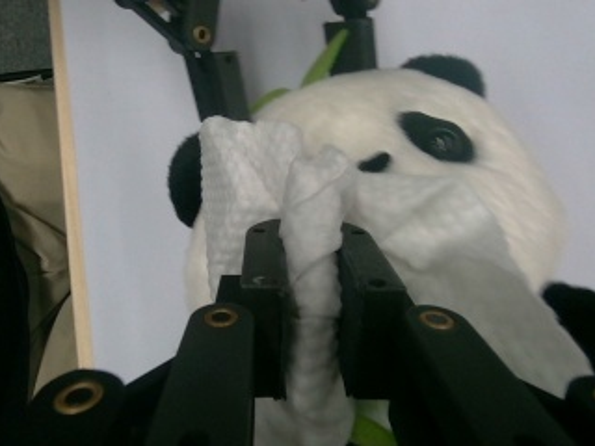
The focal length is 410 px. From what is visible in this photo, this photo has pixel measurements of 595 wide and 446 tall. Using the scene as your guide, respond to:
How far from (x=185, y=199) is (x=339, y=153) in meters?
0.08

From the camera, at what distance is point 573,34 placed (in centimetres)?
29.0

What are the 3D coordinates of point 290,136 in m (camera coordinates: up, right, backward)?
(0.025, -0.002, -0.119)

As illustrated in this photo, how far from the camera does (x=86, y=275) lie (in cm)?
20.1

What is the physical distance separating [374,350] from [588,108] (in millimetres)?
282

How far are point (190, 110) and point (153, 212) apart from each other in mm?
64

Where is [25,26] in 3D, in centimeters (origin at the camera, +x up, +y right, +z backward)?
(48.6, -67.3, -93.8)

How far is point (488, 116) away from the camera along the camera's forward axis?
14.8cm

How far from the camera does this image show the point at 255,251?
0.285 ft

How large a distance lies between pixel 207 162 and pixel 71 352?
0.797 feet

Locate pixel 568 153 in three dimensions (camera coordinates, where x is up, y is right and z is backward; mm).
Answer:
(44, 168, -266)

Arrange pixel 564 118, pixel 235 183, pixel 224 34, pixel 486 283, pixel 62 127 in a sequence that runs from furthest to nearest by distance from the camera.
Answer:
pixel 564 118
pixel 224 34
pixel 62 127
pixel 235 183
pixel 486 283

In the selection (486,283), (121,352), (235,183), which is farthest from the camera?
(121,352)

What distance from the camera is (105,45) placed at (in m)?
0.23

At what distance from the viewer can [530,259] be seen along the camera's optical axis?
0.356ft

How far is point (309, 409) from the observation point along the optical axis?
86 mm

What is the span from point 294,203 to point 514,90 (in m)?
0.24

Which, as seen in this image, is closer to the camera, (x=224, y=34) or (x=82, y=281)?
(x=82, y=281)

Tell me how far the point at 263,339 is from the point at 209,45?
9.9cm

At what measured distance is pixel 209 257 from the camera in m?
0.12

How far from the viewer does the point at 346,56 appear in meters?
0.17

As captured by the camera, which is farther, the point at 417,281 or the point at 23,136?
the point at 23,136
